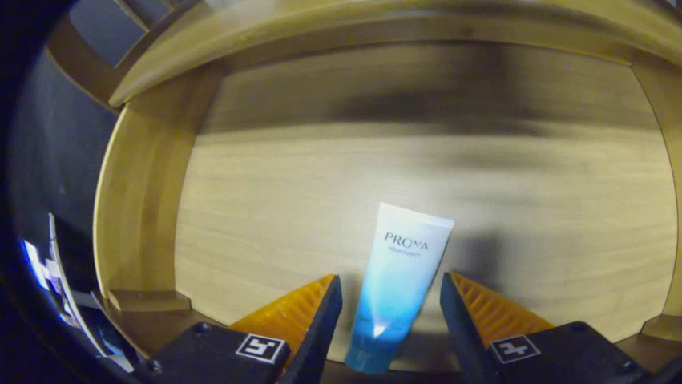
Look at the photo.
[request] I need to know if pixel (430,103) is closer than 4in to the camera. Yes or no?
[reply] no
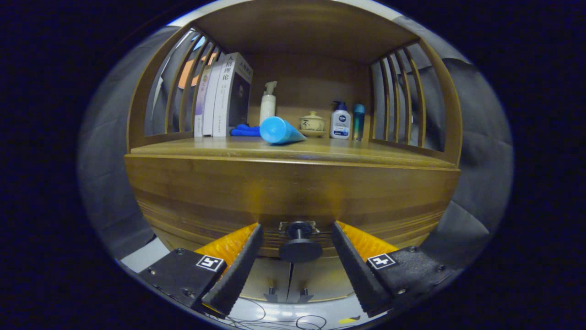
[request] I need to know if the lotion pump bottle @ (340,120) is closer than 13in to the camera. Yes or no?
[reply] no
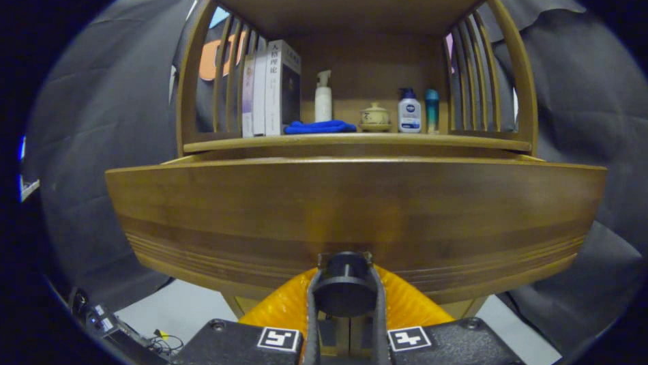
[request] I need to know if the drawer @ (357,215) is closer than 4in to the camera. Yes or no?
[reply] no
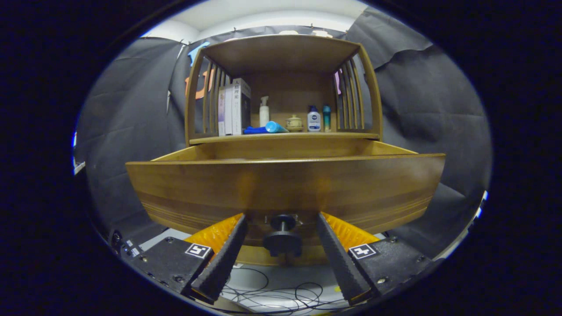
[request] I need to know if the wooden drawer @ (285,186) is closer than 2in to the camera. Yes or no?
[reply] no
